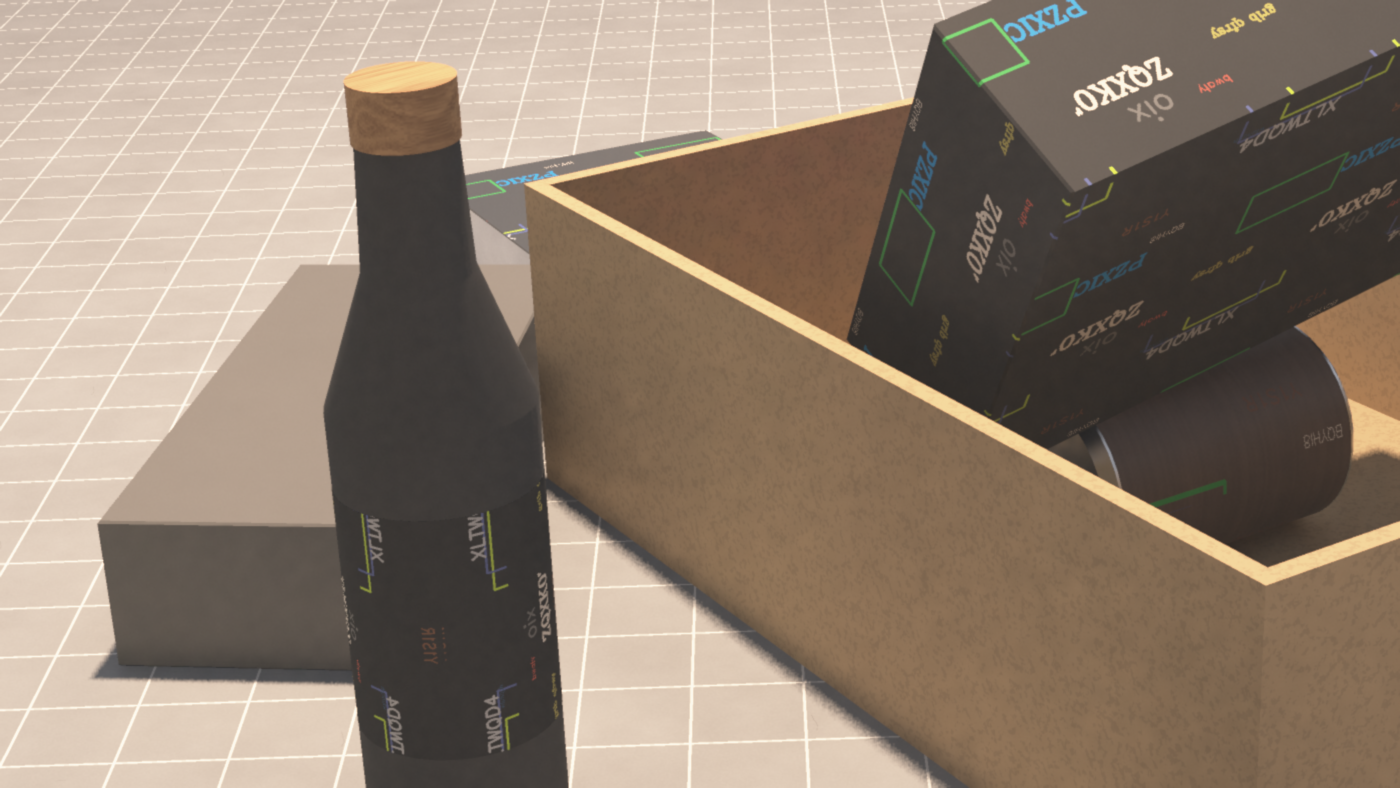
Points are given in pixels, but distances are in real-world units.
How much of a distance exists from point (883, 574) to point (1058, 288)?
109 mm

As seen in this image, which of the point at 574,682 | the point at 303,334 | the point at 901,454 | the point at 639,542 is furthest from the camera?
the point at 303,334

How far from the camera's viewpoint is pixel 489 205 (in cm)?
120.9

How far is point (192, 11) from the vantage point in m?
1.71

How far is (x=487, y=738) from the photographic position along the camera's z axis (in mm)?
719

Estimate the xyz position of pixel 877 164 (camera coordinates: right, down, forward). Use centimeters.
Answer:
(7.1, -9.2, 101.7)

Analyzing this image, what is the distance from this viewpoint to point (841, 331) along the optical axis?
1.03 meters

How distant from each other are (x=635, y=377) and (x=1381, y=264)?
10.26 inches

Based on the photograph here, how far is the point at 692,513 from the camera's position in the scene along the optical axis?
0.89 meters

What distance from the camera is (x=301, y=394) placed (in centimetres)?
93.7

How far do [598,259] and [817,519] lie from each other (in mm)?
148

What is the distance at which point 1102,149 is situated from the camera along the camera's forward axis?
0.70m

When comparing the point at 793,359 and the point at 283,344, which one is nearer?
the point at 793,359

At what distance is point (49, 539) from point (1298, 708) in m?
0.51

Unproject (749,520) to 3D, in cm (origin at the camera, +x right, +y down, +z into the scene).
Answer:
(1.7, 4.2, 85.2)

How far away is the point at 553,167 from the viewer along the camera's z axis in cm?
125.9

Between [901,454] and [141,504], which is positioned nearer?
[901,454]
